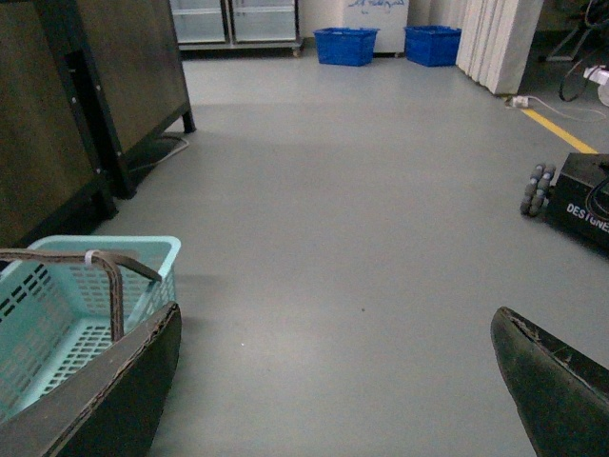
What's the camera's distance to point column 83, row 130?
108.6 centimeters

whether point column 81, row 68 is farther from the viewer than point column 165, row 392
yes

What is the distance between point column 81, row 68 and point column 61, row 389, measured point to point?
127.0 centimeters

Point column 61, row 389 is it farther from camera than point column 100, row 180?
no

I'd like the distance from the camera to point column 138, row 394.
7.7 centimeters

